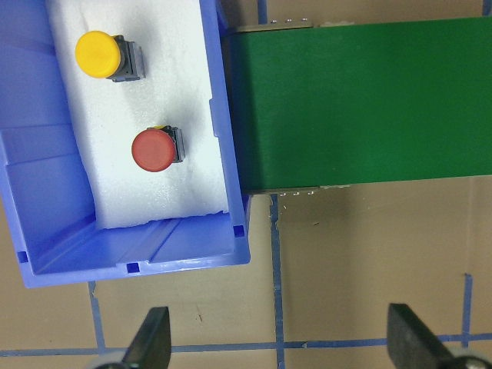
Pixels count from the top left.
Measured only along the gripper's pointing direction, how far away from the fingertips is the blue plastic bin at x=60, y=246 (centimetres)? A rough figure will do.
18

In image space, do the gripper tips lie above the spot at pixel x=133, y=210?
no

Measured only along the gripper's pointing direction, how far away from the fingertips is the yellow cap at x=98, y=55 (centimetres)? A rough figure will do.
16

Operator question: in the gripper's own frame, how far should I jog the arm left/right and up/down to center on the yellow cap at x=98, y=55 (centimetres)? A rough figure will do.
left by 14, up by 15

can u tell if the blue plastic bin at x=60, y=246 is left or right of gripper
left

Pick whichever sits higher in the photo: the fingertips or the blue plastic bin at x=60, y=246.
the blue plastic bin at x=60, y=246

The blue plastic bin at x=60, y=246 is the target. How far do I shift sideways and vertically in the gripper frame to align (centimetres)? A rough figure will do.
left by 20, down by 2

